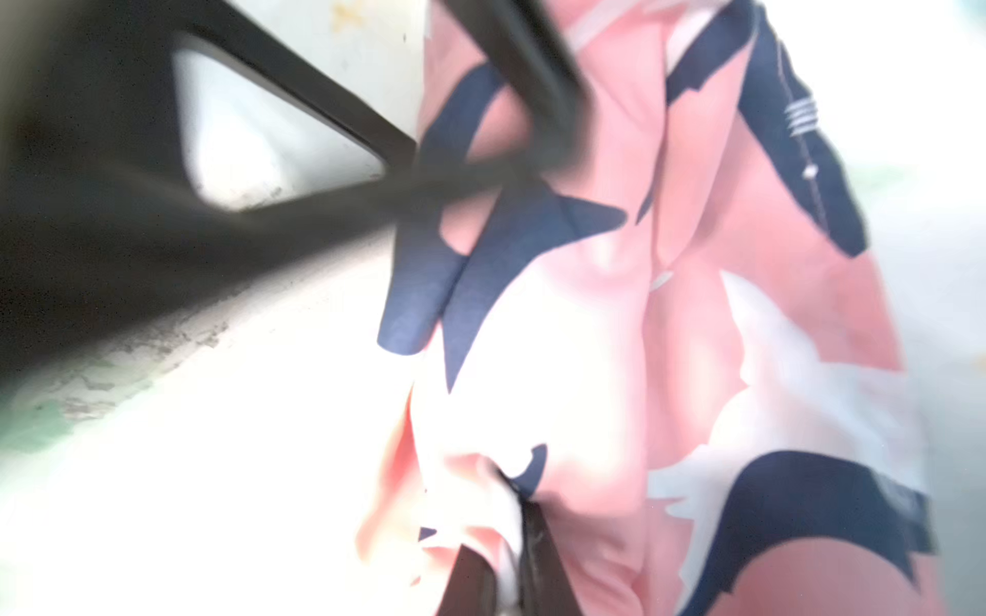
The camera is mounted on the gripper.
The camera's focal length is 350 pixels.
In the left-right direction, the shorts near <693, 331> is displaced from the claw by 61 mm to the right.
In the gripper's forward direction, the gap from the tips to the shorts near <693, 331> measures 32 mm.
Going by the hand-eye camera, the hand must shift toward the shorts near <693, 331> up.
